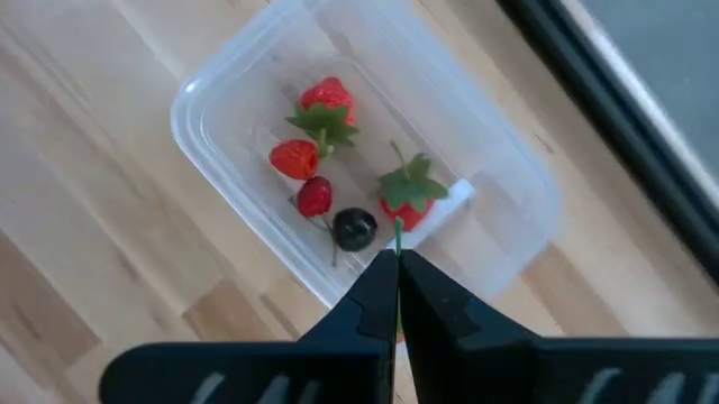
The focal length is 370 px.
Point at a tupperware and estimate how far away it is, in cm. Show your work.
Pixel: (357, 40)
Edges: (246, 26), (490, 297)
Size in pixels = sqrt((490 - 246)^2 + (297 - 26)^2) = 365 px
Physical size ≈ 23.3 cm
Distance from the camera = focal length * physical size / size in pixels = 370 * 23.3 / 365 = 23.6 cm
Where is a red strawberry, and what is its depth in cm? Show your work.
Pixel: (293, 155)
Edges: (270, 159), (318, 159)
Size in pixels = 318 - 270 = 48 px
Physical size ≈ 2.9 cm
Distance from the camera = focal length * physical size / size in pixels = 370 * 2.9 / 48 = 22.4 cm
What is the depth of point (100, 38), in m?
0.22
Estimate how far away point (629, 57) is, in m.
0.24
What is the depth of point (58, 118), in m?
0.22
